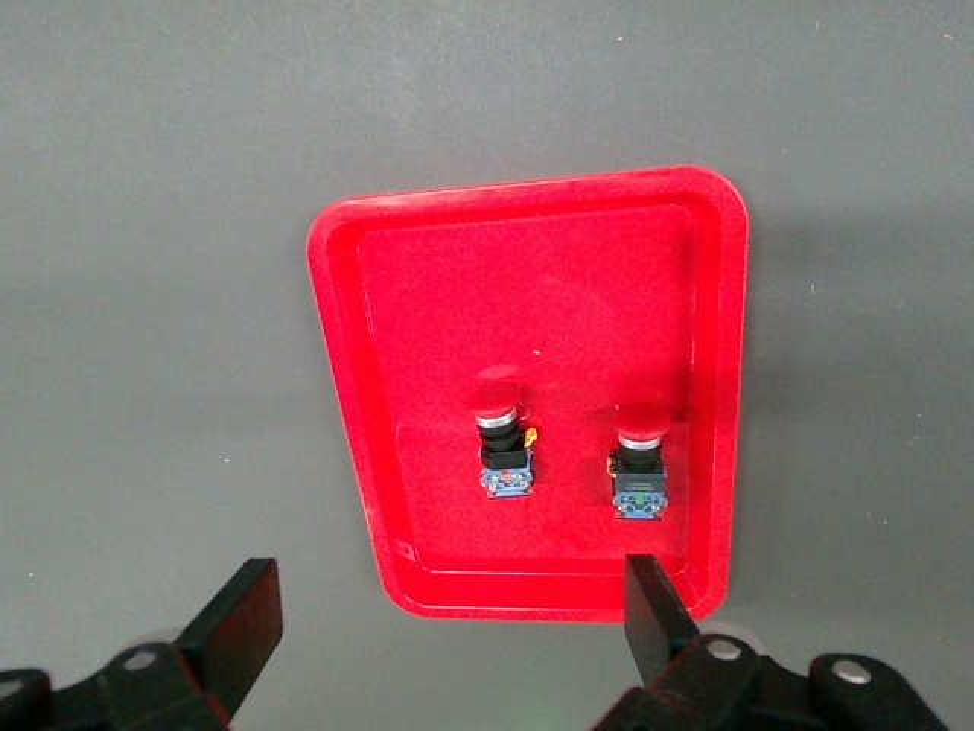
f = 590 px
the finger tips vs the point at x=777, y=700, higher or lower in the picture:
higher
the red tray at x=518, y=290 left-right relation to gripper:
right
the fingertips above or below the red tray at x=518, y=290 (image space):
below
